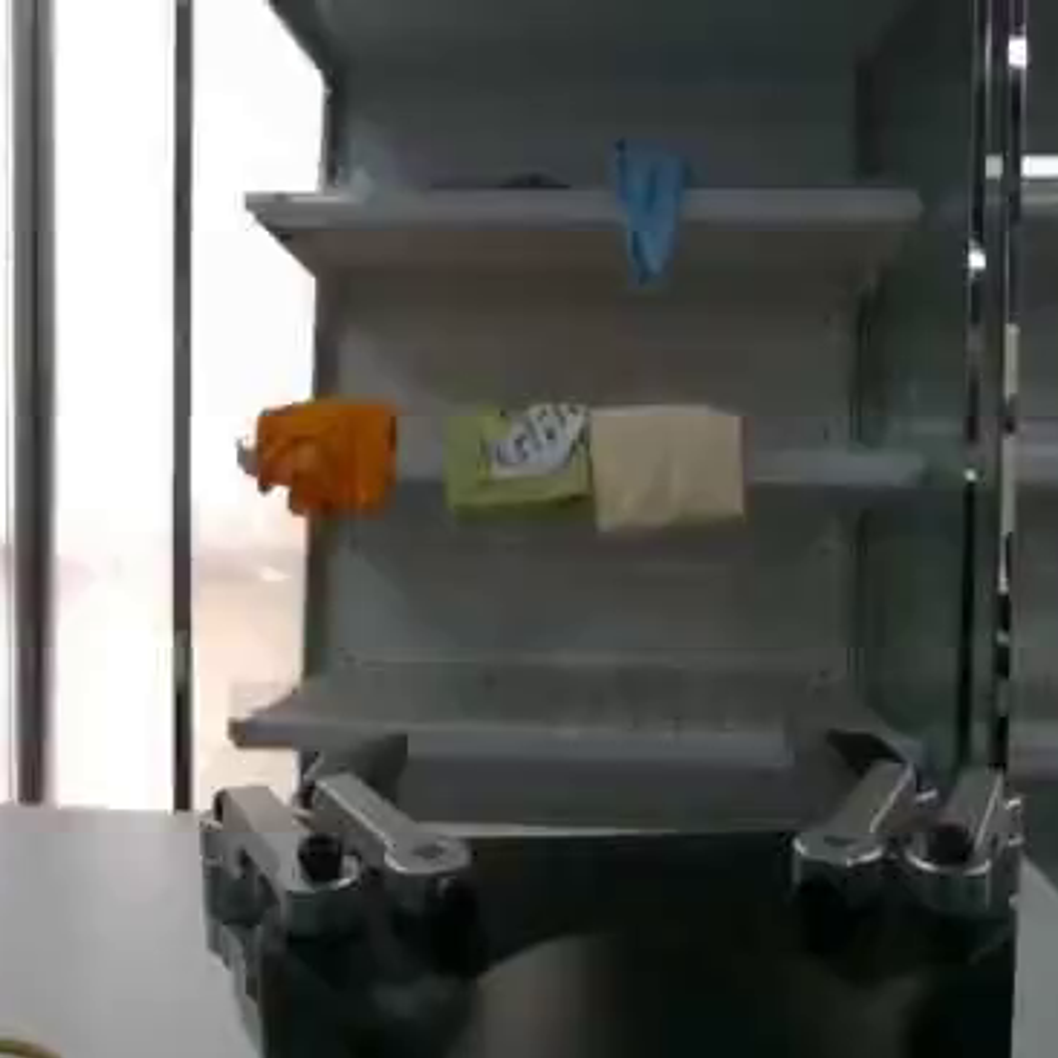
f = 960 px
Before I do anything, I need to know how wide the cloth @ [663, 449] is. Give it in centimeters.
18.7 centimeters or so.

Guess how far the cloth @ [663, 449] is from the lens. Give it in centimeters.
The cloth @ [663, 449] sits about 122.4 centimeters away.

